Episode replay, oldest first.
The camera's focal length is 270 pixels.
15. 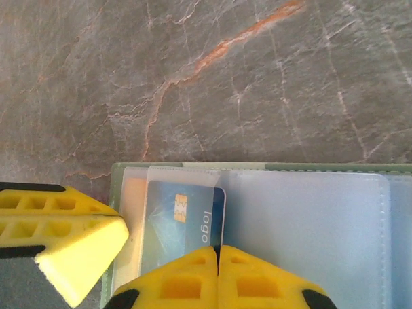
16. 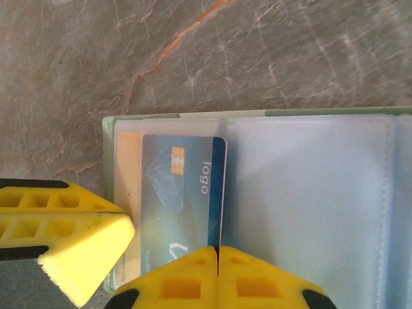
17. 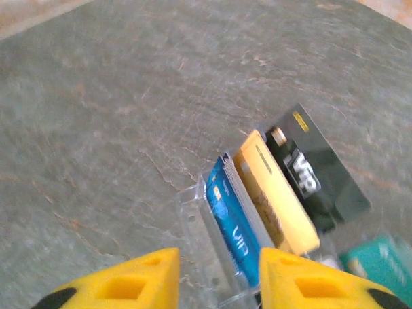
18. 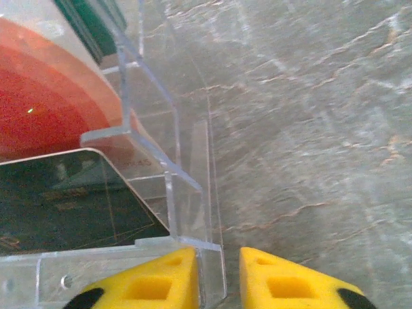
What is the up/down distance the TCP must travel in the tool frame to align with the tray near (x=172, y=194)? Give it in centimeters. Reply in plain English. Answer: 2.5 cm up.
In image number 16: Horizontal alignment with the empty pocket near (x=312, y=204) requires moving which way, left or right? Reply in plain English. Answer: The empty pocket near (x=312, y=204)? right.
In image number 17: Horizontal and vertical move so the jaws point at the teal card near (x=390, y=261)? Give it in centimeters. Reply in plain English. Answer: Needs 8.7 cm to the right and 3.4 cm down to point at the teal card near (x=390, y=261).
